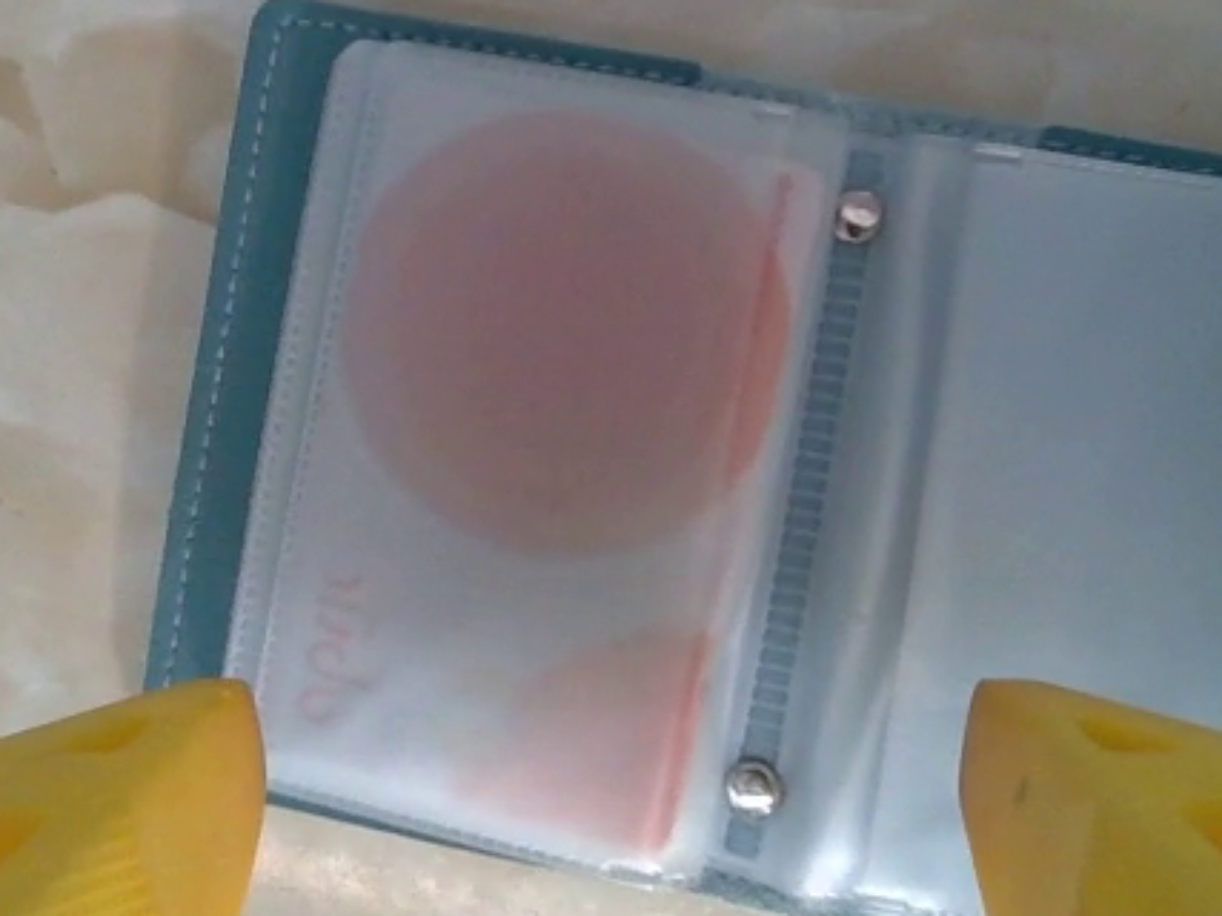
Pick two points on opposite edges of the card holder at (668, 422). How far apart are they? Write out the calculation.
Physical span ≈ 10.3 cm
Edges: (752, 899), (892, 107)
Span in the image = √((892 - 752)² + (899 - 107)²) = 804 px
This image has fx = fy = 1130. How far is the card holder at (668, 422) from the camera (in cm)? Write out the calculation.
Distance from the camera = focal length · physical span / span in the image = 1130 · 10.3 / 804 = 14.5 cm
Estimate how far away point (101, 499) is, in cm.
15.2
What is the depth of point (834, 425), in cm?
13.7
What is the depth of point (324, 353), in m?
0.141
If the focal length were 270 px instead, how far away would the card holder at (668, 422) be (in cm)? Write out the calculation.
Distance from the camera = focal length · physical span / span in the image = 270 · 10.3 / 804 = 3.5 cm
